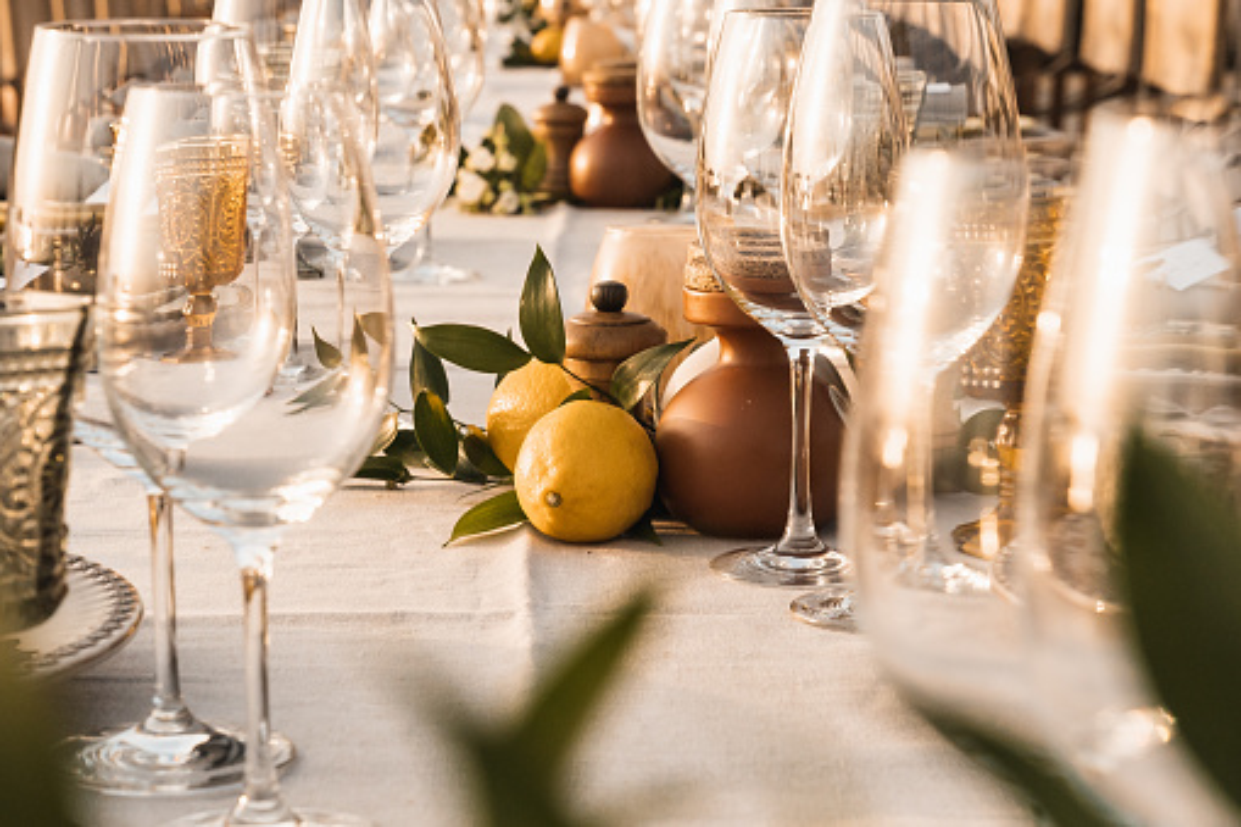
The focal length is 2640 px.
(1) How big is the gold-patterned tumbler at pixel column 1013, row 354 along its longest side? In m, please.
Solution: 0.162
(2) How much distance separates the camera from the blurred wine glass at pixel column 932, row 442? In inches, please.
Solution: 26.7
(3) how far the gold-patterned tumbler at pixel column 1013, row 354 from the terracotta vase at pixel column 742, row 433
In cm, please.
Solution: 11.5
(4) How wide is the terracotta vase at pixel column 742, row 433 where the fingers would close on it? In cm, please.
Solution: 7.6
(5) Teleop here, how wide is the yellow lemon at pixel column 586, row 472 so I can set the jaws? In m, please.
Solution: 0.057
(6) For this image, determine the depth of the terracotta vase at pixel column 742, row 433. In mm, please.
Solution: 1081
